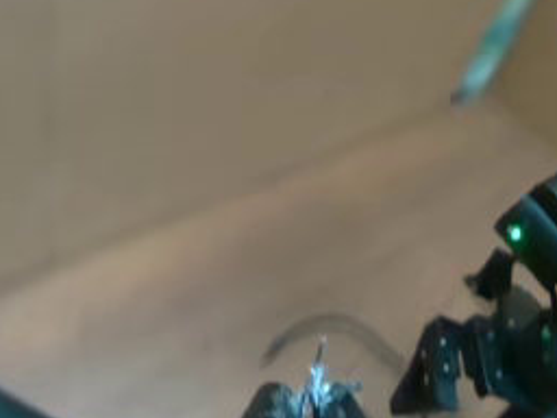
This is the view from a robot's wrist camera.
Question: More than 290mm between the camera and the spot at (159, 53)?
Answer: Yes

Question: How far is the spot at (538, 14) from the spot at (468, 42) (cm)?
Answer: About 12.1cm

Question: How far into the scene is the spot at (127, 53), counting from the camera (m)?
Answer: About 0.630m

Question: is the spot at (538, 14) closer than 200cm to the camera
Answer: Yes

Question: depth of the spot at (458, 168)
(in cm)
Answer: About 101.7cm

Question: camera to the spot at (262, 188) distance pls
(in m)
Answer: About 0.902m

